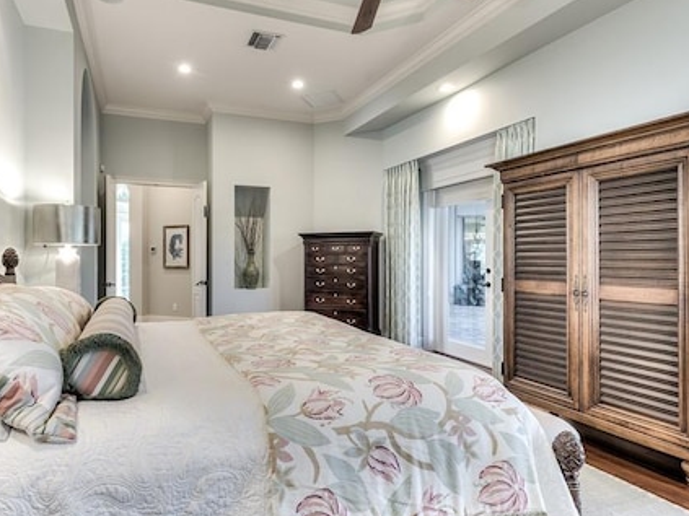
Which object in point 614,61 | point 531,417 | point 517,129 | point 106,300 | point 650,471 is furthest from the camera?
point 517,129

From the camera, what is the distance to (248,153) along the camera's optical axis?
5.21m

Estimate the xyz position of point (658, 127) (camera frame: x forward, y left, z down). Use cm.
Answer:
(250, -157, -67)

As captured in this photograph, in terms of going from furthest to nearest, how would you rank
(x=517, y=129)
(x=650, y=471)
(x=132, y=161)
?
1. (x=132, y=161)
2. (x=517, y=129)
3. (x=650, y=471)

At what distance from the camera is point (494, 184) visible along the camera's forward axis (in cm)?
409

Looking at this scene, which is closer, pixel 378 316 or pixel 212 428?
pixel 212 428

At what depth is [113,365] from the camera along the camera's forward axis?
111 centimetres

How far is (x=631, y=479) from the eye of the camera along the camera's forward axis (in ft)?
8.17

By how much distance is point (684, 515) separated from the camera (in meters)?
2.16

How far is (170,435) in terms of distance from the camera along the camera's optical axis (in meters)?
0.98

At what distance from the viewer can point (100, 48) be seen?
353 cm

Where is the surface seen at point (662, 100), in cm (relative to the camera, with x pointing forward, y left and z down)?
(297, -189, -96)

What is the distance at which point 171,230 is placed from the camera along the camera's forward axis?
6.72 metres

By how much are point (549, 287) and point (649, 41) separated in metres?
1.63

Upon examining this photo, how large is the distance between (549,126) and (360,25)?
1.67 meters

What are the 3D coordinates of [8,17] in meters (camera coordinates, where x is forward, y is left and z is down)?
(2.33, 2.06, -1.48)

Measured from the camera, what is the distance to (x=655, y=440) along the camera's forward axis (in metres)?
2.52

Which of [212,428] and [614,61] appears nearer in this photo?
[212,428]

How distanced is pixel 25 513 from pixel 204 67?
4.13 m

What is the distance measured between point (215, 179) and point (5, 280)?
325cm

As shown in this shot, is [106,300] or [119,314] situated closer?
[119,314]

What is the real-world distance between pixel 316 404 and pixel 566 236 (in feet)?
7.78

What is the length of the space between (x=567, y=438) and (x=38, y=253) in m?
3.17
